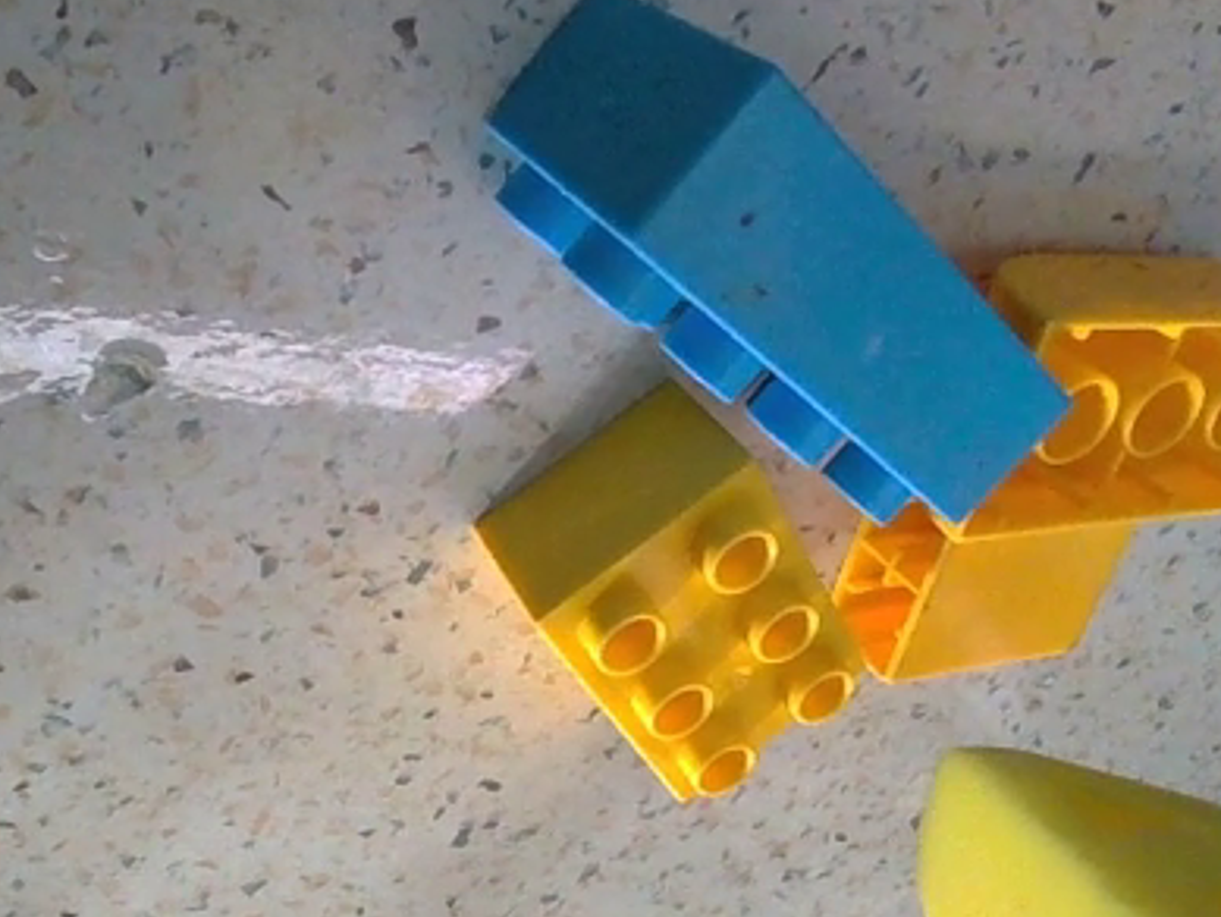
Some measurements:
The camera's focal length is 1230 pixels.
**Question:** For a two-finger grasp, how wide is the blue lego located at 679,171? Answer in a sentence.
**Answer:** The estimated width of the blue lego located at 679,171 is 0.025 m.

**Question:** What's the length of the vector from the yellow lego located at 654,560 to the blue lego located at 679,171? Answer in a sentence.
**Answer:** A straight line from the yellow lego located at 654,560 to the blue lego located at 679,171 would be 0.055 m long.

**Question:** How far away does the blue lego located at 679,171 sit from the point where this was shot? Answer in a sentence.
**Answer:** The blue lego located at 679,171 is at a depth of 0.102 m.

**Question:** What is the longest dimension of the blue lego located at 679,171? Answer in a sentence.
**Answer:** The overall length of the blue lego located at 679,171 works out to 0.069 m.

